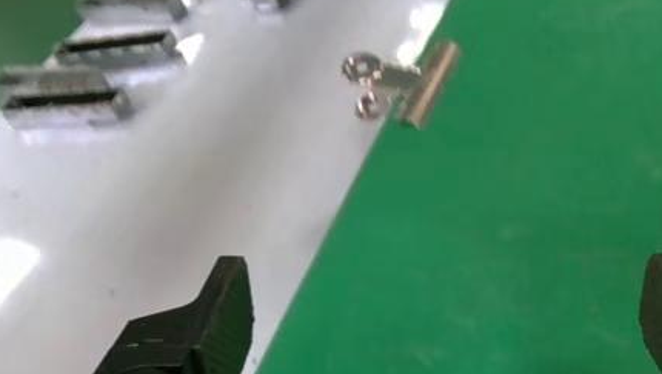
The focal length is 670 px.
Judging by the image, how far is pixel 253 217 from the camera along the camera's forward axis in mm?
420

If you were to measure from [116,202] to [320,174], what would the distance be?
13.7 cm

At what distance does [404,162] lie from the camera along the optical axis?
32.6cm

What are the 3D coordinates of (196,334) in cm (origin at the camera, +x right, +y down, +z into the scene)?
(-2.5, 2.8, 12.7)

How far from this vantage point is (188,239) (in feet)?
1.374

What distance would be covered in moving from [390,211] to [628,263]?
0.350ft

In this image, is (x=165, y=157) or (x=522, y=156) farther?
(x=165, y=157)

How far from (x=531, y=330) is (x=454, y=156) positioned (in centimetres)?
10.2

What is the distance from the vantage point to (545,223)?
278 mm

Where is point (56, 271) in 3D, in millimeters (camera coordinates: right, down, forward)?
(-166, 52, 423)

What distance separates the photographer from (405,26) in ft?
1.782

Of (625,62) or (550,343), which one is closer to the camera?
(550,343)

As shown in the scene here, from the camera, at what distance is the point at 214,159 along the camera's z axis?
0.469 meters

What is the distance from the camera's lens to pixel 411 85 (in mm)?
363

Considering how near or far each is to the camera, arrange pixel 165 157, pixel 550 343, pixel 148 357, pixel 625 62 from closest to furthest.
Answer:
1. pixel 148 357
2. pixel 550 343
3. pixel 625 62
4. pixel 165 157

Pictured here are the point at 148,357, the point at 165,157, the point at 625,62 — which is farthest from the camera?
the point at 165,157

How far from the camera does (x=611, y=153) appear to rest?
29.4 centimetres

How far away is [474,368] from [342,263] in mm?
78

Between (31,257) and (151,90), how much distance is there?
166 mm

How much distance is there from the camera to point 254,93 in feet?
1.697

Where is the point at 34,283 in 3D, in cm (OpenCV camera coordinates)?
(-17.8, 6.0, 42.0)

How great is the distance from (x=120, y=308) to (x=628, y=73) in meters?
0.303
